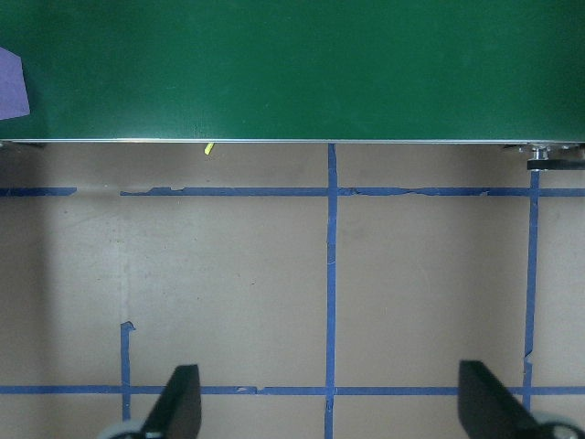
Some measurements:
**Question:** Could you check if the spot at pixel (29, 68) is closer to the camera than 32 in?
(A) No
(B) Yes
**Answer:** B

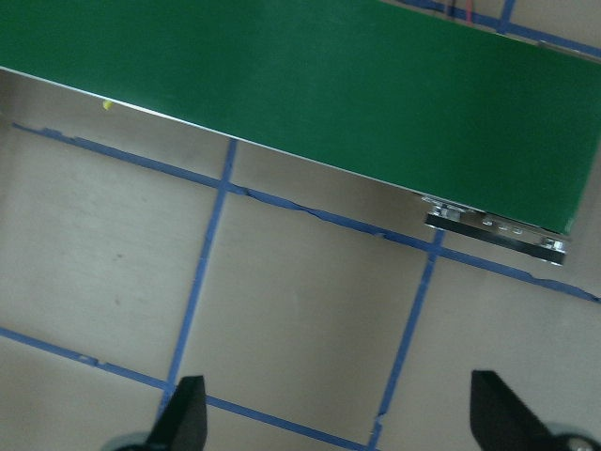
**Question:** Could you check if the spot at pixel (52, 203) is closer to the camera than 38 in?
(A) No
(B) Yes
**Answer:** B

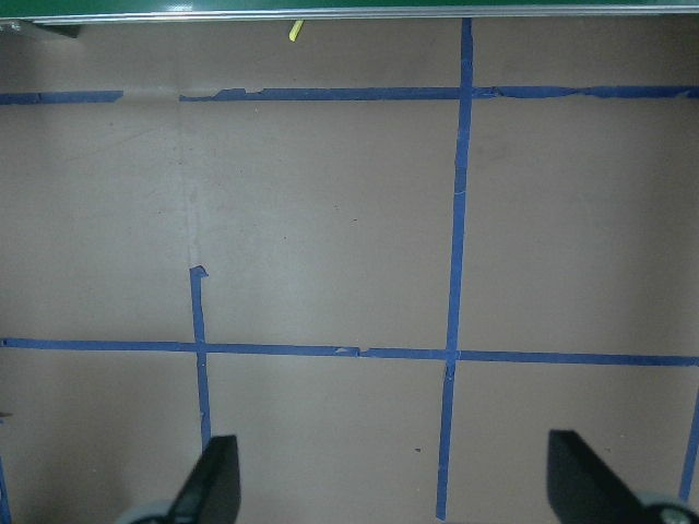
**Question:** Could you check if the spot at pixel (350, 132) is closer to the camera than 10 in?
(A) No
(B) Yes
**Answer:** A

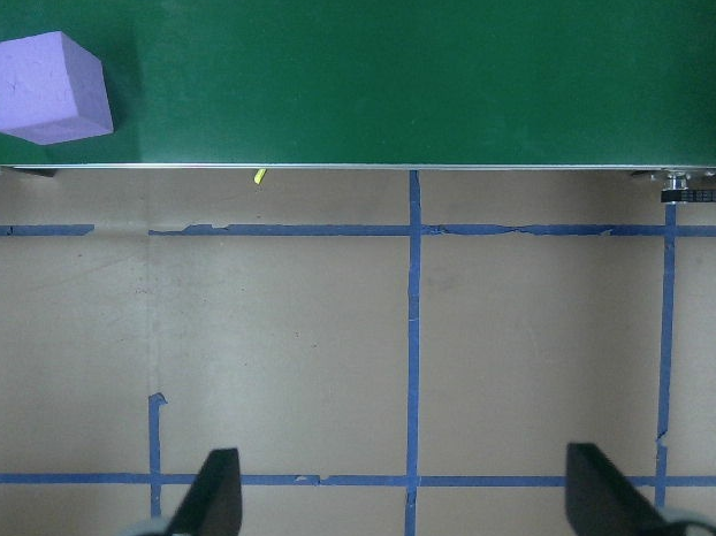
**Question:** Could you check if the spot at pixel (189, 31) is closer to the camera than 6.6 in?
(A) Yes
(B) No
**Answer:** B

